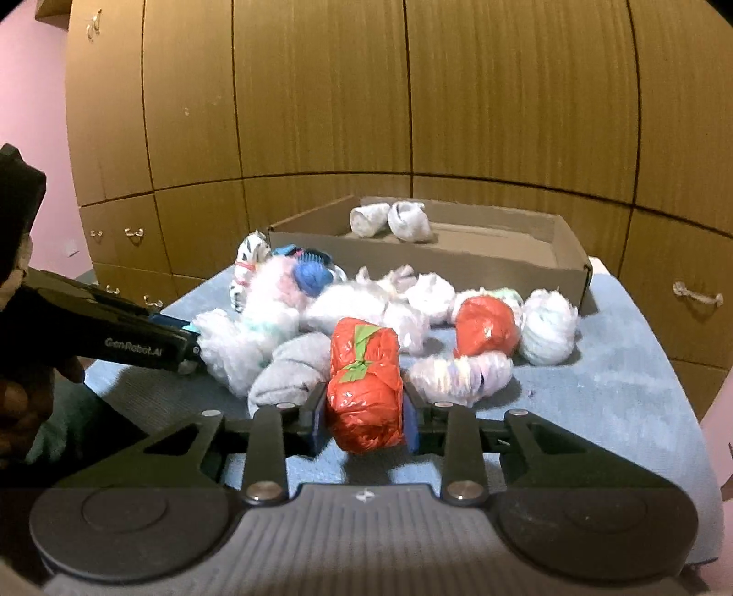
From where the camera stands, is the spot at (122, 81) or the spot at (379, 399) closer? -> the spot at (379, 399)
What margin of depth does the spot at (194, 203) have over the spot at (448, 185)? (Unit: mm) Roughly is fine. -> ~220 millimetres
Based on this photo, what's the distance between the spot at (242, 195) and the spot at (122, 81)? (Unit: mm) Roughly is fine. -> ~572 millimetres
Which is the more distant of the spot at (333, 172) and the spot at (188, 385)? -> the spot at (333, 172)
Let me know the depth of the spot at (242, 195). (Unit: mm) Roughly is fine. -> ~623 millimetres
